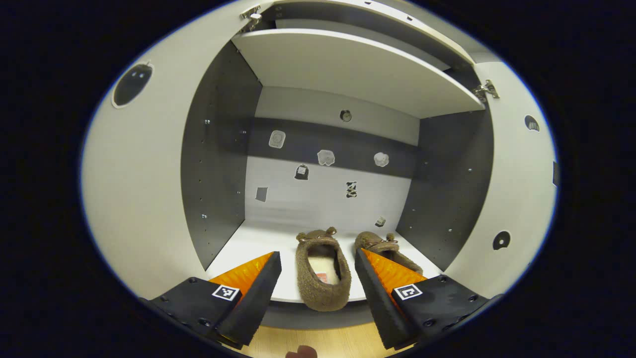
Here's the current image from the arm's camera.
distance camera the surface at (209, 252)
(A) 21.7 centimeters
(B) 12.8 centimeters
A
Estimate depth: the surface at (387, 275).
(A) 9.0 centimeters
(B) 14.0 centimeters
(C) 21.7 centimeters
A
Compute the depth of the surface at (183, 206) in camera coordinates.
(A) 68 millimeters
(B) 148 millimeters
B
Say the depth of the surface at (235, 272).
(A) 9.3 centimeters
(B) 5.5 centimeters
A
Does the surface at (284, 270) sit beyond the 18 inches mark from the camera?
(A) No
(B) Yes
A
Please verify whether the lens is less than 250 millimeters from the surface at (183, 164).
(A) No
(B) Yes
B
